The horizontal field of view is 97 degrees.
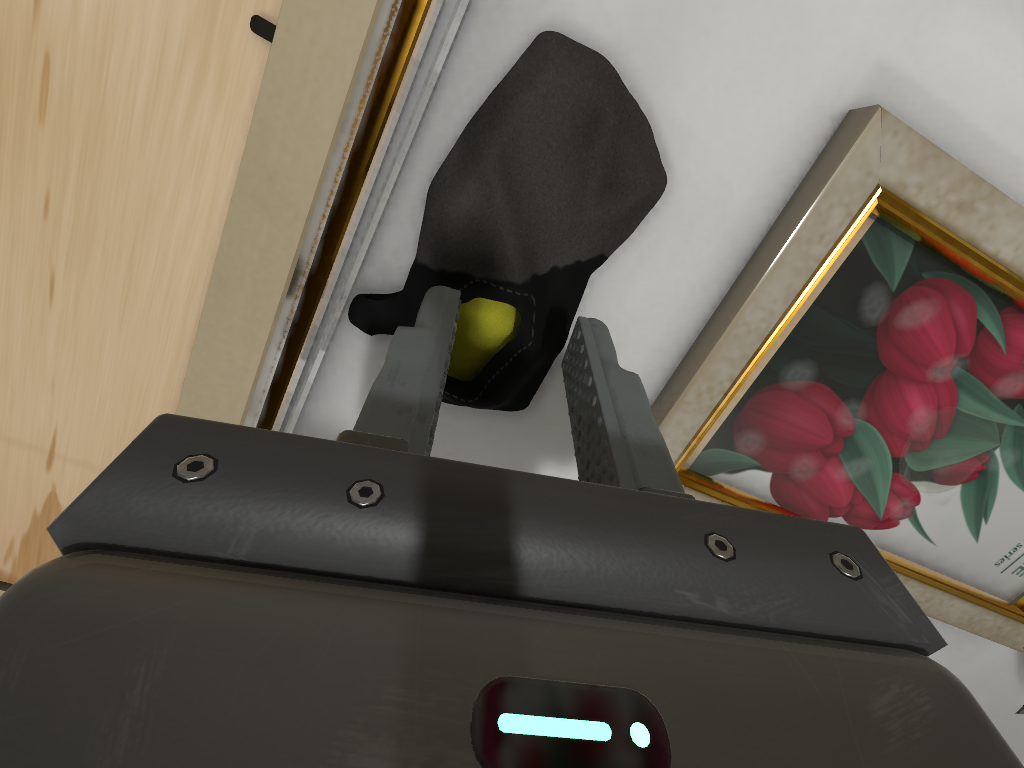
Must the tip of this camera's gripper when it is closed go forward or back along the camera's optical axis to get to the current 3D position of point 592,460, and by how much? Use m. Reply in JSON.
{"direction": "back", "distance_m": 0.043}

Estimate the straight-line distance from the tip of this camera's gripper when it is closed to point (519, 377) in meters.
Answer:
0.057

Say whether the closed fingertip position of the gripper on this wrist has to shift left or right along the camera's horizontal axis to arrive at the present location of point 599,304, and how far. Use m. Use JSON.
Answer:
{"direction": "right", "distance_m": 0.042}

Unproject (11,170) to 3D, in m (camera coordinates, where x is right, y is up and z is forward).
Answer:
(-0.139, 0.059, 0.125)

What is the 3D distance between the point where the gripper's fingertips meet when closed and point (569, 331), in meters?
0.078

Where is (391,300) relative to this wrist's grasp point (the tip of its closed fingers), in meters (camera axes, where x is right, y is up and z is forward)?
(-0.055, 0.019, 0.052)

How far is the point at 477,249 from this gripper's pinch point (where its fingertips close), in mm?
55

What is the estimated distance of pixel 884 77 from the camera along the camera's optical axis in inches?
7.28

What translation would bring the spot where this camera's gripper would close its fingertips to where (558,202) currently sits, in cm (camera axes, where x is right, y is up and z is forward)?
(1.8, 5.5, 3.2)

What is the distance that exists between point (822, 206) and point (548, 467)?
6.96 inches

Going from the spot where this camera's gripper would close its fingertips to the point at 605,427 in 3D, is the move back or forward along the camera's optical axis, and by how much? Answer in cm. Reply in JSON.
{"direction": "back", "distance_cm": 4.8}

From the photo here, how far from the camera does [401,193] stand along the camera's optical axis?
195 mm

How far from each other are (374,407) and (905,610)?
91 mm

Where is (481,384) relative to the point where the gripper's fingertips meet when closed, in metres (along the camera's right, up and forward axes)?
(-0.015, -0.019, 0.059)

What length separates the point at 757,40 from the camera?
7.01 inches

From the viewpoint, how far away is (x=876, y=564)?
0.228 feet

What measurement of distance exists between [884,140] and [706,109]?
0.227 ft

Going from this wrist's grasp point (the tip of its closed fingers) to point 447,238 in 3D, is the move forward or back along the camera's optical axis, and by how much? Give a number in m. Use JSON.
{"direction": "forward", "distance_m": 0.036}

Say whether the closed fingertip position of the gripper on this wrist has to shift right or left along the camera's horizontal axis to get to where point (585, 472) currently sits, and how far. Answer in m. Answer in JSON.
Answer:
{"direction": "right", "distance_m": 0.018}

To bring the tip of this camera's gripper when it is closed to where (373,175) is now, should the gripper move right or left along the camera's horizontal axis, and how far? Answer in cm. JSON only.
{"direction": "left", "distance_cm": 5.3}
